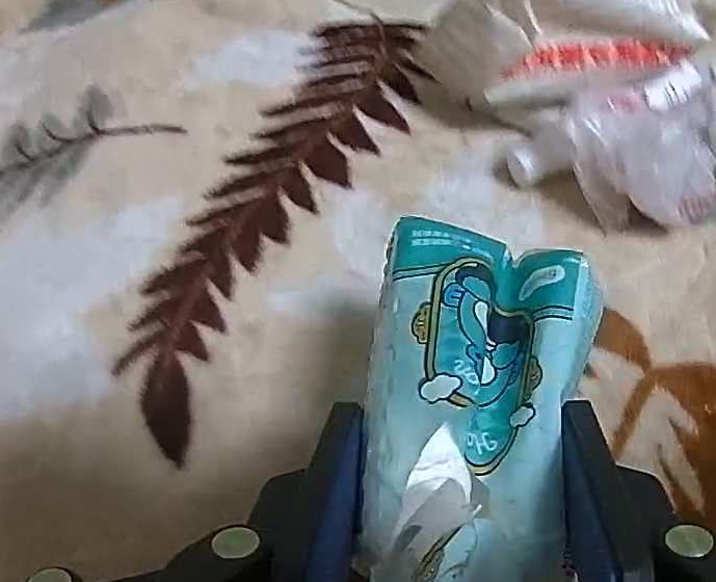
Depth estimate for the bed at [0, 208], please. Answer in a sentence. The camera sees the bed at [0, 208] at a depth of 0.217 m.
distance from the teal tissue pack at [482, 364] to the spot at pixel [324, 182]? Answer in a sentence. The actual distance between the teal tissue pack at [482, 364] and the spot at pixel [324, 182] is close to 0.128 m.
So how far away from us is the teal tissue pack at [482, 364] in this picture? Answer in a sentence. By my estimate, the teal tissue pack at [482, 364] is 0.116 m from the camera.
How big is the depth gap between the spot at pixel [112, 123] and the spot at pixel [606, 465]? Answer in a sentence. The spot at pixel [112, 123] is farther from the camera than the spot at pixel [606, 465] by 0.141 m.
